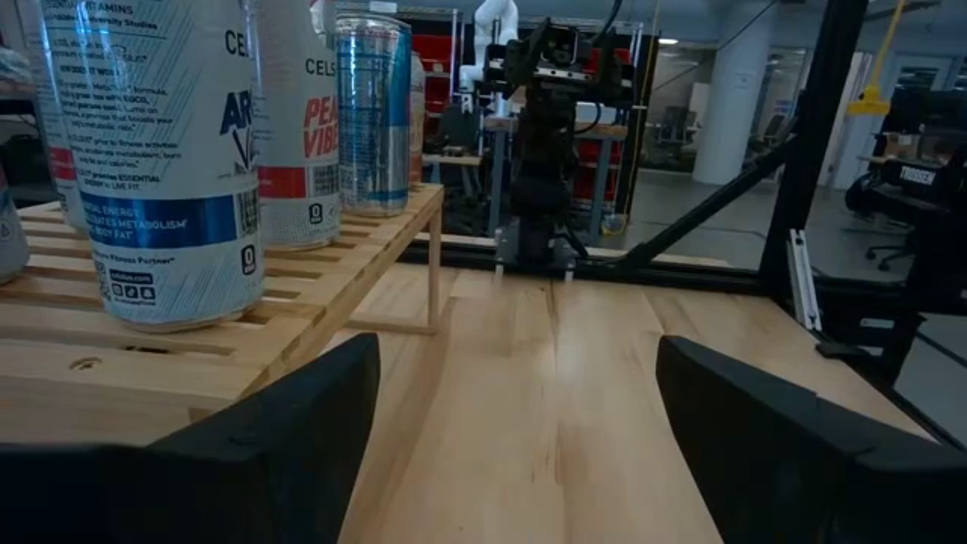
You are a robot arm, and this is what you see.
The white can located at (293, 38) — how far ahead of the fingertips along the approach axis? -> 6.8in
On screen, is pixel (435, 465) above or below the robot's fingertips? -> below
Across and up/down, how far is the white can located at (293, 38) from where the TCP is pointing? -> 4.2in left; 3.3in up
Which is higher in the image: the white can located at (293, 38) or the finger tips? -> the white can located at (293, 38)
